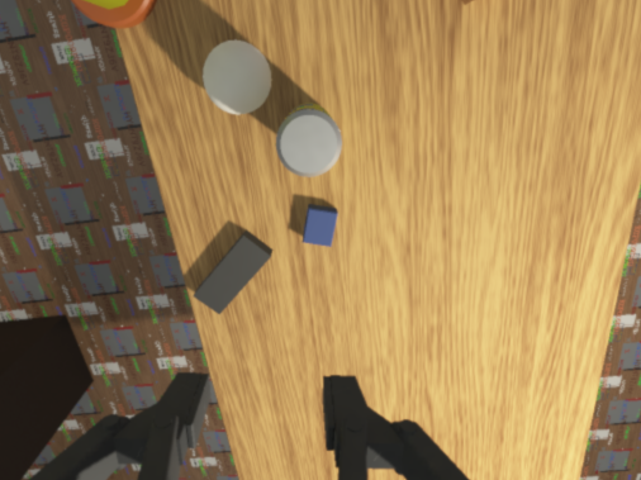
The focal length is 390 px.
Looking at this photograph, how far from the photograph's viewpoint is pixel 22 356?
122.1 centimetres

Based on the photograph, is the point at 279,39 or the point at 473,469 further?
the point at 473,469

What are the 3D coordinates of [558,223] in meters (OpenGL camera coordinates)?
(0.282, 0.019, -0.484)

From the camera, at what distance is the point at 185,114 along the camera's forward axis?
0.424 meters

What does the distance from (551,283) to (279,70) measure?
16.65 inches

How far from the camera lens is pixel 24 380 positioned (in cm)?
121.9

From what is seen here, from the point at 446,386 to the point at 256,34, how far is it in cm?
52.1

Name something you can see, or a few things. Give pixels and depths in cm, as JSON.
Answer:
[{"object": "block", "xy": [319, 224], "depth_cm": 45.3}, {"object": "ball", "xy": [237, 77], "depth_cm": 35.2}, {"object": "can", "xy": [308, 141], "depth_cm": 30.8}]

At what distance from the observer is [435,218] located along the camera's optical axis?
1.564 ft

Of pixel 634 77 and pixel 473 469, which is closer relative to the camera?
pixel 634 77

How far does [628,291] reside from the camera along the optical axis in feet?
4.883

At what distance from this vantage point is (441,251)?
1.617 feet

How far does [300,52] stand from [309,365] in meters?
0.402

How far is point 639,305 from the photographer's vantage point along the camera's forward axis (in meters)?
1.511

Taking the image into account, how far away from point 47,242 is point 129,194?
1.252 feet

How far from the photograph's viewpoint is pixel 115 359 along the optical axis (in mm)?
1544

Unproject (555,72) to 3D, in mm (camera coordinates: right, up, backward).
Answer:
(242, 173, -423)
